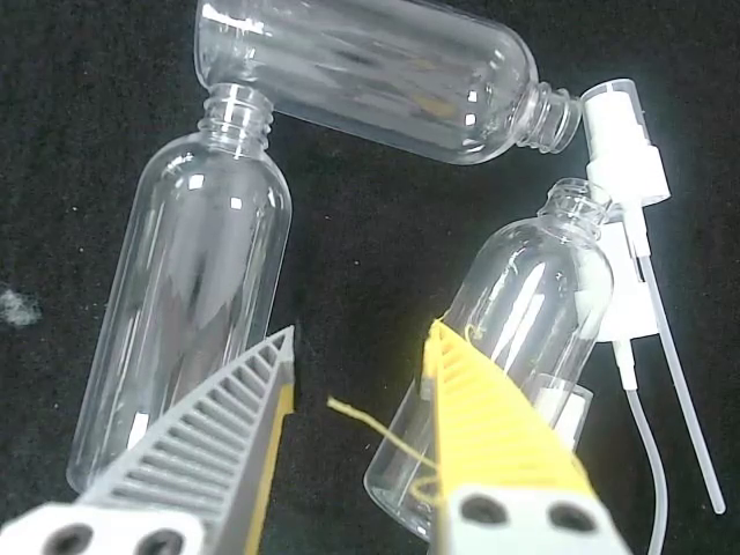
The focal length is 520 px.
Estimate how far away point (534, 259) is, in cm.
14.6
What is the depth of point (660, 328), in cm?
17.1
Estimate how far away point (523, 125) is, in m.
0.15
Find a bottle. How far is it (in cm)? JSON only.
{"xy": [206, 234], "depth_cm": 13.5}
